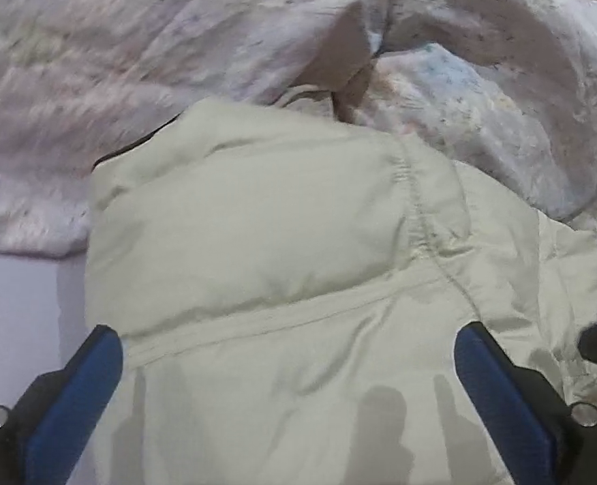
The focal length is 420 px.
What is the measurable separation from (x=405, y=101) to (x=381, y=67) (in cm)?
3.3

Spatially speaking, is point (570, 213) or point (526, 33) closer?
point (526, 33)

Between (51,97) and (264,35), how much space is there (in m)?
0.139

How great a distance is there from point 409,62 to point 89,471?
0.351m

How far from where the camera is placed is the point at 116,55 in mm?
214

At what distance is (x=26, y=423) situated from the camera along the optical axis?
0.216ft

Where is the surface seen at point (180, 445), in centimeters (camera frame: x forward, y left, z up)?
(13.5, 4.2, -7.3)

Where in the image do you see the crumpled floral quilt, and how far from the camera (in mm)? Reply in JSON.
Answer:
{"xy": [74, 9], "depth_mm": 190}

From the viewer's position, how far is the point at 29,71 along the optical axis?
0.643 feet

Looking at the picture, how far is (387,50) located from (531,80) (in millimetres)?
132

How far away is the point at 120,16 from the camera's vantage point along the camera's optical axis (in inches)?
7.98

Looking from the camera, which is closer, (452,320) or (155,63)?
(452,320)

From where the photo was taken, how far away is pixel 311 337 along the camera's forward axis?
156 millimetres

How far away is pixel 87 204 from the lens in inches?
9.93

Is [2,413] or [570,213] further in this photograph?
[570,213]

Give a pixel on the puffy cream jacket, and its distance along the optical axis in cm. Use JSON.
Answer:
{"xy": [292, 288], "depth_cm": 16.1}

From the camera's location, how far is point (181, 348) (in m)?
0.150

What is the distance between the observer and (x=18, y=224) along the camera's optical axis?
24.1cm

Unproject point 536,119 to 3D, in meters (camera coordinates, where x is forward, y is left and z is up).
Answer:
(0.320, -0.213, 0.107)
